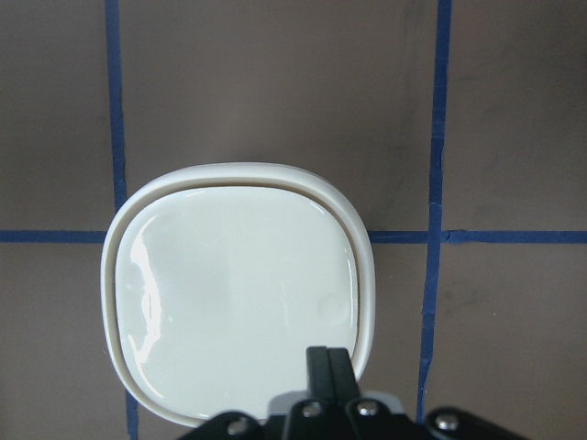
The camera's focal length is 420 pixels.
Input: What's the range from the camera to pixel 449,158? I need it in centimetres. A rough figure will do.
Output: 32 centimeters
Input: Please tell me the depth of pixel 165,238 as seen from the camera. I need it in centimetres. A rough figure will do.
Output: 19 centimeters
Input: Which is nearest the camera out of pixel 339,215 and pixel 90,206?
Output: Pixel 339,215
Input: Which object has the greater depth, pixel 199,336 or pixel 512,59?
Output: Pixel 512,59
Input: I'm wondering how far pixel 90,206 is from pixel 165,238. I need it in centimetres. A rough figure will do.
Output: 17 centimeters
Input: Please tell me the depth of pixel 552,188 as seen from the camera. I need it in centimetres. A rough figure will do.
Output: 32 centimeters
Input: how far apart pixel 449,158 and pixel 199,336
I need it in centimetres. A rough figure will do.
Output: 22 centimeters
